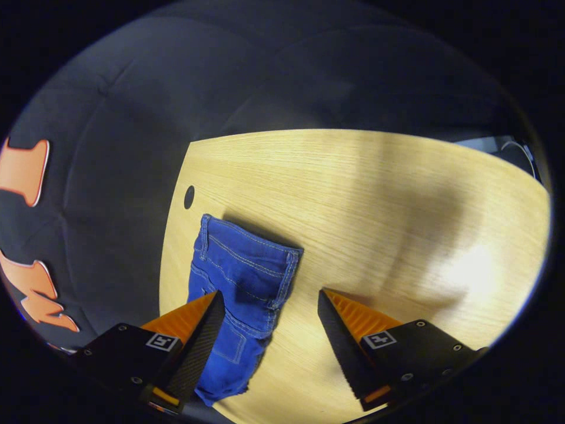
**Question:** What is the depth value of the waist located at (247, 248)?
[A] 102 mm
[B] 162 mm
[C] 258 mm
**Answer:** B

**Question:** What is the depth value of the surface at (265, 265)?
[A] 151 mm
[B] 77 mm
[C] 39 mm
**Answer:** A

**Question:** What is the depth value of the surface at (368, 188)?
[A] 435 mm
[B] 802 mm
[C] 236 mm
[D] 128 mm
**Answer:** D

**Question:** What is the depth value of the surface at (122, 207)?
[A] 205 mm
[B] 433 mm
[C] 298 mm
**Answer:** C

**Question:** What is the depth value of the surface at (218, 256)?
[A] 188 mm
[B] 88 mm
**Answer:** A

